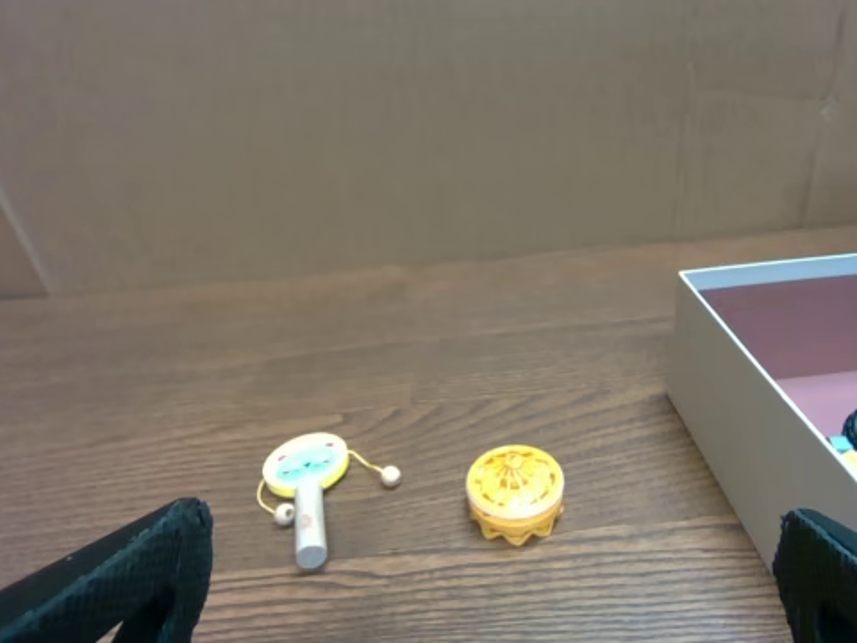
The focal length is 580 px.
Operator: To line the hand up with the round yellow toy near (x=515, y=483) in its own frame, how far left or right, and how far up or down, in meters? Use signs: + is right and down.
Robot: 0.010, 0.137
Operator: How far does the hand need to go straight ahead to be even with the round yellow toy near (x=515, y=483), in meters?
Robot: 0.166
